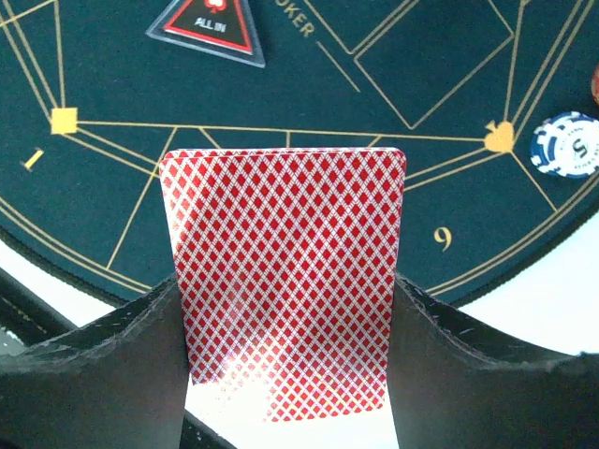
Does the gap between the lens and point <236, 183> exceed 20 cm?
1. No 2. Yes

1. No

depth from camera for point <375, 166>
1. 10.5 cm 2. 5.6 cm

1. 10.5 cm

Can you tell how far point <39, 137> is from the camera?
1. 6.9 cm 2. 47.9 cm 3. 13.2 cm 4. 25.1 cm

4. 25.1 cm

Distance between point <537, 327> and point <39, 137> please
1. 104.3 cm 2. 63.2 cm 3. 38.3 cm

3. 38.3 cm

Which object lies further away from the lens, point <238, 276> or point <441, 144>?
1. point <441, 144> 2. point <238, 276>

1. point <441, 144>

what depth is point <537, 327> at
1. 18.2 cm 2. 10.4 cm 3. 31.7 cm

3. 31.7 cm

